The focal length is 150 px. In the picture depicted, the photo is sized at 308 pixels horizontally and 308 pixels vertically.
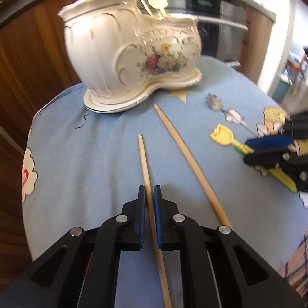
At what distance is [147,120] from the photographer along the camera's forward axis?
174 millimetres

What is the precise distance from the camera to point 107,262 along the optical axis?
0.046 m

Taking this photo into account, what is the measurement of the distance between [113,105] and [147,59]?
0.069m

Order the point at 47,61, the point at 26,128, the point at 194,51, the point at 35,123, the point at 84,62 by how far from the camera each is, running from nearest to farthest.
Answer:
the point at 84,62 → the point at 194,51 → the point at 35,123 → the point at 47,61 → the point at 26,128

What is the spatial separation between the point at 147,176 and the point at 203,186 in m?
0.053

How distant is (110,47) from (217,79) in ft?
0.689

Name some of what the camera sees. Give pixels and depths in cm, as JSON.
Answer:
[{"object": "blue cartoon-print cloth", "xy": [92, 151], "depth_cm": 15.0}, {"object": "white floral ceramic holder", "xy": [135, 57], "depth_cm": 12.2}]

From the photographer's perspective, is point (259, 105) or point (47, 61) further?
point (47, 61)

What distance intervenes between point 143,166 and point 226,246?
0.337ft

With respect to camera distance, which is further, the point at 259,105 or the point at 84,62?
the point at 259,105

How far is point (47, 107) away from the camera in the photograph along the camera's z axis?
0.197 metres

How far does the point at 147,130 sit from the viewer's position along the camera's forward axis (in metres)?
0.166

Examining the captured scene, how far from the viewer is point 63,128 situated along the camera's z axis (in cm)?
16.8

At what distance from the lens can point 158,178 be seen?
0.440ft

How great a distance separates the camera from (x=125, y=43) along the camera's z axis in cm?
10.5

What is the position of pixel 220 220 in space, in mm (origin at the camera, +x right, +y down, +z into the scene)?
(58, 57, 108)

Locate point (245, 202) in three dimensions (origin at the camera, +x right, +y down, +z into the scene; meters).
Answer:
(0.089, 0.046, 0.115)

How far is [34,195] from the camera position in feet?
0.405
